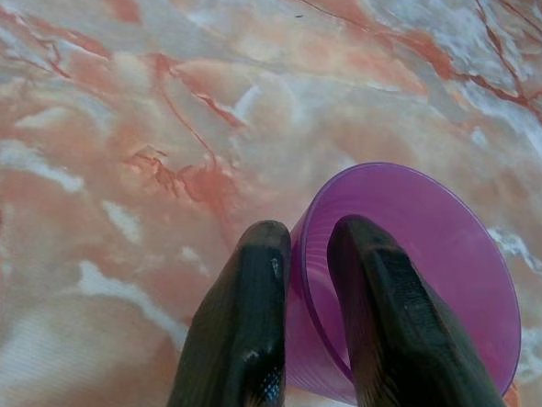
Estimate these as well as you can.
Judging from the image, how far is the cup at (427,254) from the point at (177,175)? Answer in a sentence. The vector from the cup at (427,254) to the point at (177,175) has a length of 4.8 inches.
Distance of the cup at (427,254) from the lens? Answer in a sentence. The estimated depth of the cup at (427,254) from the camera is 5.3 inches.
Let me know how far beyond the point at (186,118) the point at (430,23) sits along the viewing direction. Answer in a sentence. The depth of the point at (430,23) exceeds that of the point at (186,118) by 6.4 inches.
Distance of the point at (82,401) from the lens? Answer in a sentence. The depth of the point at (82,401) is 5.2 inches.
